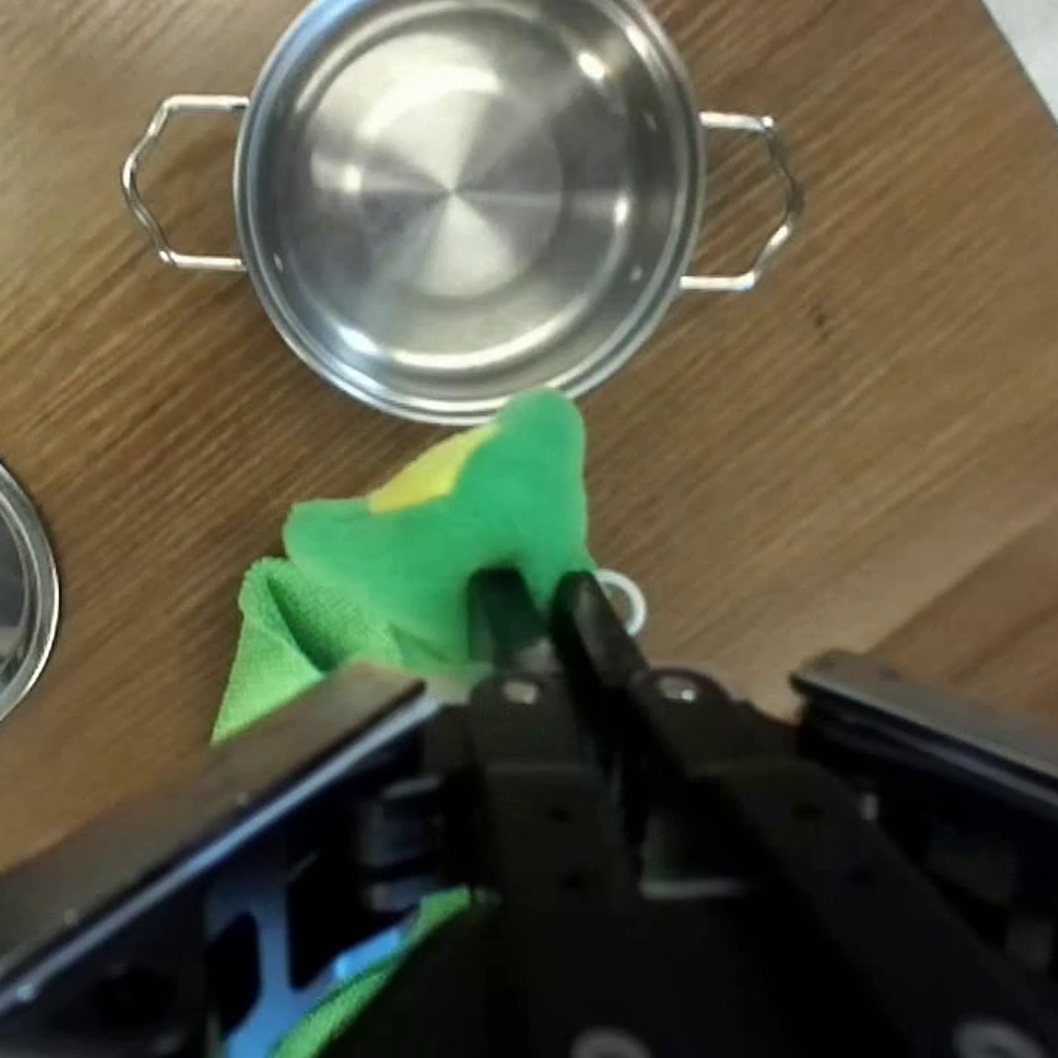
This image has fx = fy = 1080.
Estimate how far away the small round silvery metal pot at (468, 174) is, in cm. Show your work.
True size ≈ 10.6 cm
Edge pixels: (267, 311), (677, 54)
Size in pixels = sqrt((677 - 267)^2 + (311 - 54)^2) = 484 px
Depth = focal length * true size / size in pixels = 1080 * 10.6 / 484 = 23.7 cm
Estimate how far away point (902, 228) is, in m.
0.267
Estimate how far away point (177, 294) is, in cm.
26.7
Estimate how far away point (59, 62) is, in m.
0.252
